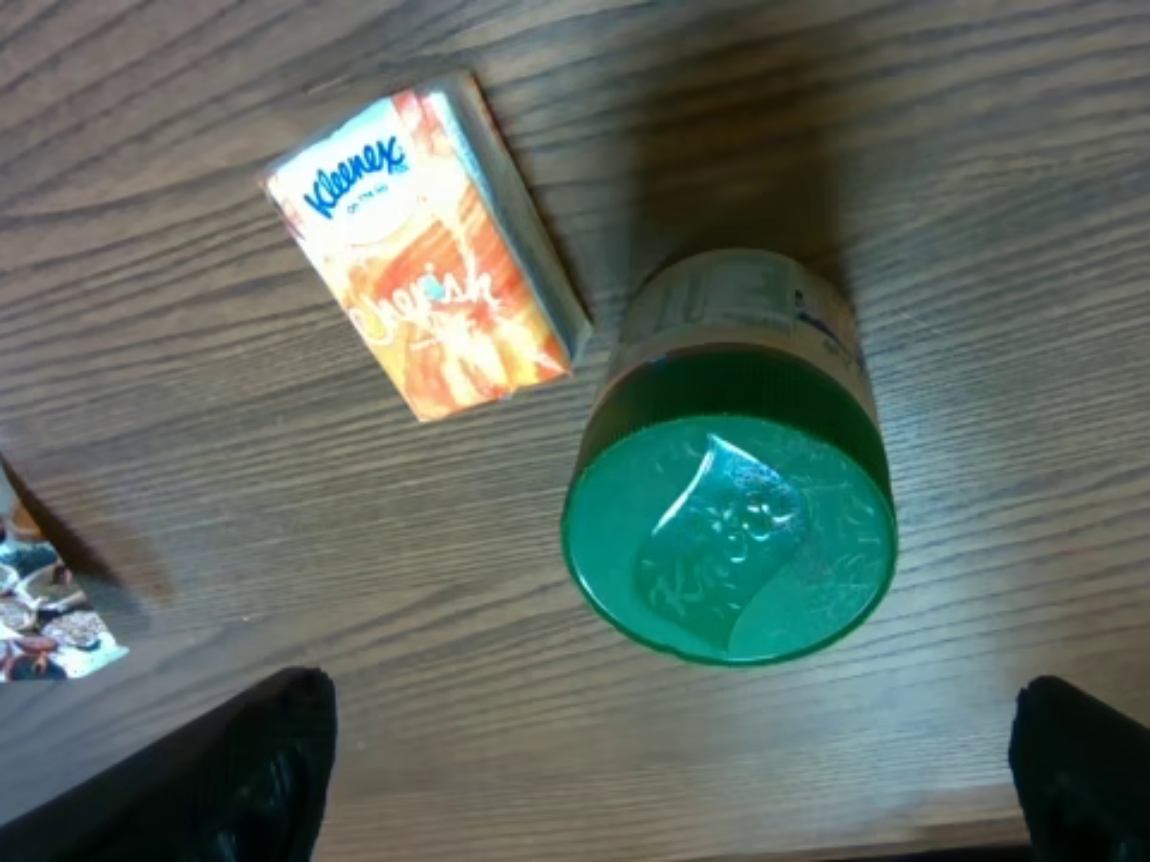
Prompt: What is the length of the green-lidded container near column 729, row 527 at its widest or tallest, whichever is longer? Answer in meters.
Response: 0.10 meters

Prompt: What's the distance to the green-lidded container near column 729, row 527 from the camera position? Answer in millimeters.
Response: 148 millimeters

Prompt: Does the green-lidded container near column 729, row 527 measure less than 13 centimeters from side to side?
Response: yes

